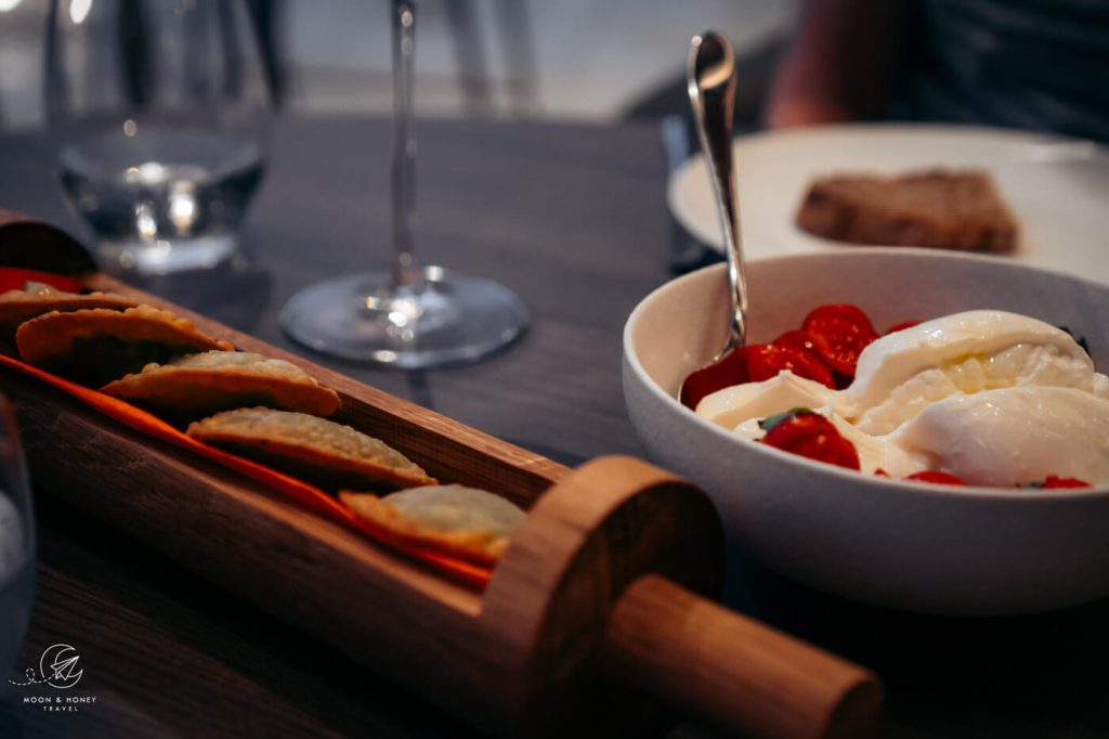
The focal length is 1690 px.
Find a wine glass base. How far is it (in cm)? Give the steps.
Position in the image: (406, 318)
Edge pixels: (279, 318), (530, 318)
Size in the image = 530 - 279 = 251 px
Actual size: about 9.3 cm
Depth = focal length * actual size / size in the image = 1690 * 9.3 / 251 = 62.6 cm
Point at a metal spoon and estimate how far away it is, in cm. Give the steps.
Position in the image: (718, 157)
Edge pixels: (710, 31), (725, 384)
Size in the image = sqrt((725 - 710)^2 + (384 - 31)^2) = 353 px
Actual size: about 12.2 cm
Depth = focal length * actual size / size in the image = 1690 * 12.2 / 353 = 58.4 cm
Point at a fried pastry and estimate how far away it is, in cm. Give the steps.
Position in the image: (311, 449)
Edge pixels: (191, 424), (434, 479)
Size in the image = sqrt((434 - 191)^2 + (479 - 424)^2) = 249 px
Actual size: about 6.4 cm
Depth = focal length * actual size / size in the image = 1690 * 6.4 / 249 = 43.4 cm
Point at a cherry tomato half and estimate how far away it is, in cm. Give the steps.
Position in the image: (813, 440)
Edge pixels: (774, 426), (858, 455)
Size in the image = sqrt((858 - 774)^2 + (455 - 426)^2) = 89 px
Actual size: about 2.3 cm
Depth = focal length * actual size / size in the image = 1690 * 2.3 / 89 = 43.7 cm
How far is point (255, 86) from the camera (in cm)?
67.9
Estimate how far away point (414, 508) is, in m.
0.412
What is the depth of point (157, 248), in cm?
68.4
